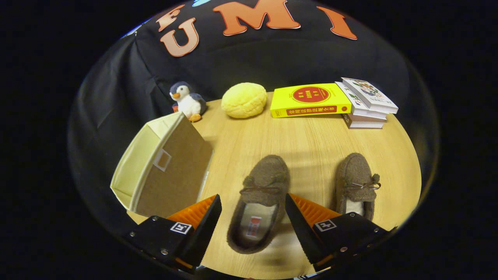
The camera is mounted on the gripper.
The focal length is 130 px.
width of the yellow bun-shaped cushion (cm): 15.1
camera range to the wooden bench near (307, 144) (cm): 31.4
